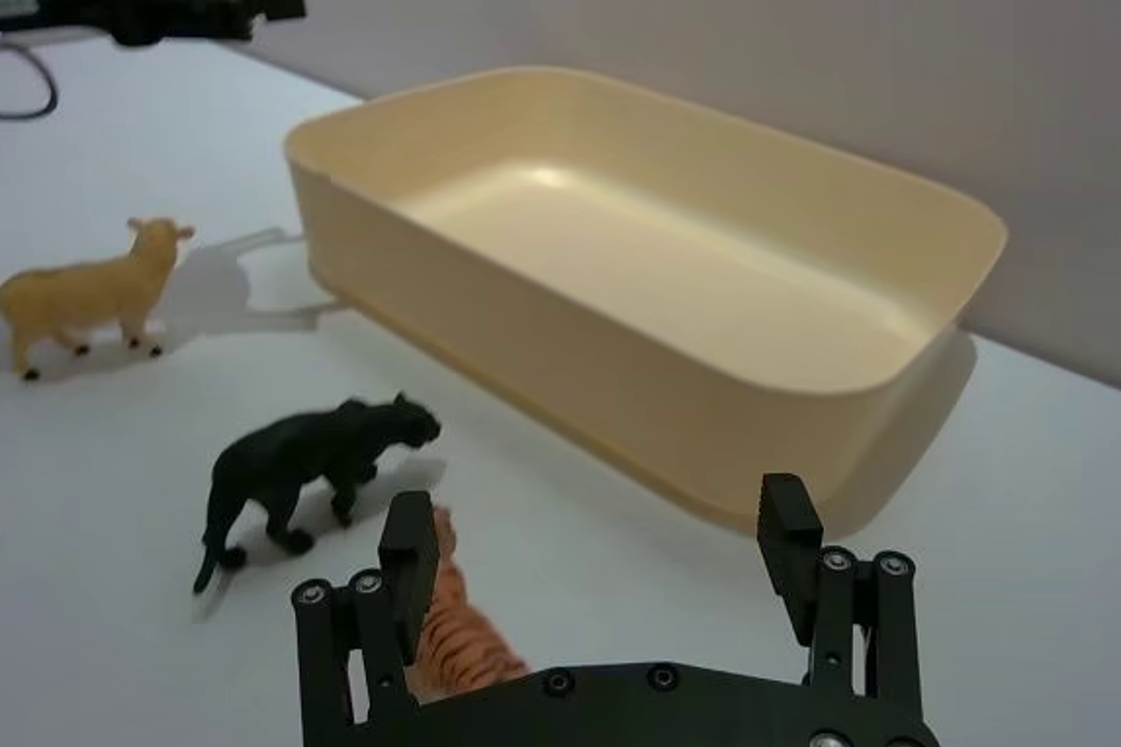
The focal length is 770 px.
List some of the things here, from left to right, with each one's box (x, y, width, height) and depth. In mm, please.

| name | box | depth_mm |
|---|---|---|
| black panther figurine | [194, 393, 246, 201] | 272 |
| beige plastic bin | [288, 68, 718, 456] | 476 |

